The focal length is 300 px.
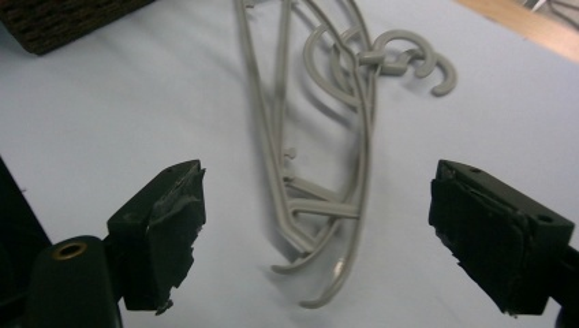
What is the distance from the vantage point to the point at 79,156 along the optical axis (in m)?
0.256

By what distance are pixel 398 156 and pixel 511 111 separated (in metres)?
0.135

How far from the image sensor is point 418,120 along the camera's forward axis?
28.3 cm

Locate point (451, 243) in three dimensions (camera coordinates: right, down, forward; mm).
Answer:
(48, 24, 87)

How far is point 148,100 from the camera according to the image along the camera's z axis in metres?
0.287

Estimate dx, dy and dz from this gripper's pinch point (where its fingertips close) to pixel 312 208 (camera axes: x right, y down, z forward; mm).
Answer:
(8, 23, 97)

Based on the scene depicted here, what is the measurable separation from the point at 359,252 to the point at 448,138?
0.141 m

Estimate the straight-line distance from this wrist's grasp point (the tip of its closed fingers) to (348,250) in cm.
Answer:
12.4

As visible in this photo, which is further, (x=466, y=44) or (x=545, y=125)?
(x=466, y=44)

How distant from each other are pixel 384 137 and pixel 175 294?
21.4 centimetres

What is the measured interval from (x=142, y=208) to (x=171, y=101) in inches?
9.55

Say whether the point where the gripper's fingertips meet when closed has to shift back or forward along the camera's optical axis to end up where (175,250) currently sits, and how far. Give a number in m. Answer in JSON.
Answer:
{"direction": "back", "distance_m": 0.036}

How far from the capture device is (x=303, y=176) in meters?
0.251

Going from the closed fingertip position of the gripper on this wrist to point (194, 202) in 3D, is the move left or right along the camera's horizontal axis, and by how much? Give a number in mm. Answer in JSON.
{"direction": "left", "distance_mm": 37}

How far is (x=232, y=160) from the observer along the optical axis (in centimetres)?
25.8

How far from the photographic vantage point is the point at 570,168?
26.2 centimetres

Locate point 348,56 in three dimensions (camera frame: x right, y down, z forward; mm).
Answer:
(60, -107, 294)

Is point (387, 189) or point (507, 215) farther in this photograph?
point (387, 189)

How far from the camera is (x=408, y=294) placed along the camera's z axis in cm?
20.9

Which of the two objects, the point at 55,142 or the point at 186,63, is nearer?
the point at 55,142

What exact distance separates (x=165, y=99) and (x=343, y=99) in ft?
0.560

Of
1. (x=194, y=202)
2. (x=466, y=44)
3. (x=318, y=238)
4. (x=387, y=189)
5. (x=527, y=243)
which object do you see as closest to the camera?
(x=527, y=243)

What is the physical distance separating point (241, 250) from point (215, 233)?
0.025 meters

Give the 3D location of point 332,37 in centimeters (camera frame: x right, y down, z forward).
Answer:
(4.7, -13.5, 31.3)

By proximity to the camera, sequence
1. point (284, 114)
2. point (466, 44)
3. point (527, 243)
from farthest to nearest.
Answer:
point (466, 44)
point (284, 114)
point (527, 243)

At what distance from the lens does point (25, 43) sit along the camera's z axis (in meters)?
0.293

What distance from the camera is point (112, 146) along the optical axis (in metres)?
0.262
